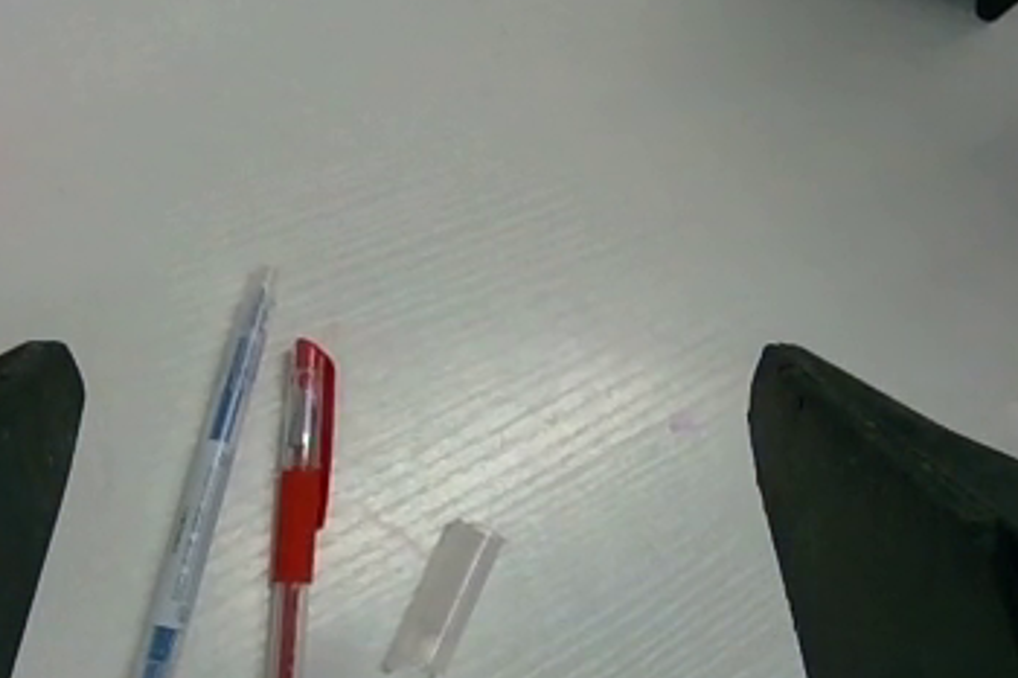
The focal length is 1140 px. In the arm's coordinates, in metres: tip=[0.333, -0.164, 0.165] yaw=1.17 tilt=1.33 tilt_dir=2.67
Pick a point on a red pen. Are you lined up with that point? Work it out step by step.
Red pen: pixel (306, 461)
Going straight down, the gripper lands at: (269, 564)
Offset right in the image ≈ 0.008 m
Offset up in the image ≈ 0.027 m
Image right, in the arm's axes = (cos(yaw), sin(yaw)) = (cos(1.17), sin(1.17)) = (0.390, 0.921)
Image up, in the arm's axes = (-sin(yaw), cos(yaw)) = (-0.921, 0.390)
Move = offset right × image right + offset up × image up = 0.008 × (0.390, 0.921) + 0.027 × (-0.921, 0.390) = (-0.022, 0.018) m
Goal = tip + move = (0.333, -0.164) + (-0.022, 0.018) = (0.311, -0.146) m
Distance to move = √((-0.022)² + 0.018²) = 0.028 m
Lined up (within 0.02 m)? 0.028 ≥ 0.02, so no
